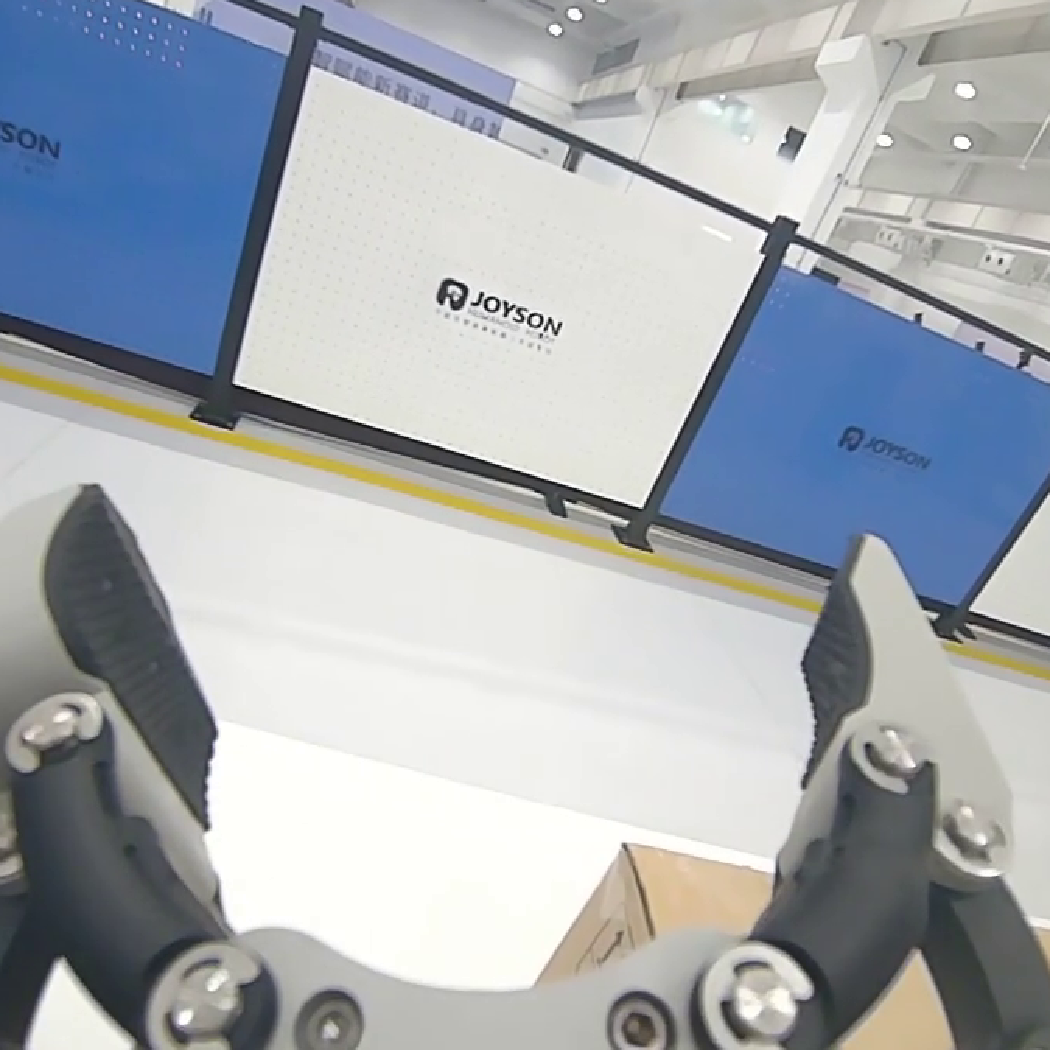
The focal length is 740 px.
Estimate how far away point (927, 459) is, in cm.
275.1
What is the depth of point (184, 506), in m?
1.877
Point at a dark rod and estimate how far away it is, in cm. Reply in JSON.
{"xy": [217, 405], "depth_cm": 233.4}
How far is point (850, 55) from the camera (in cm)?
671.3
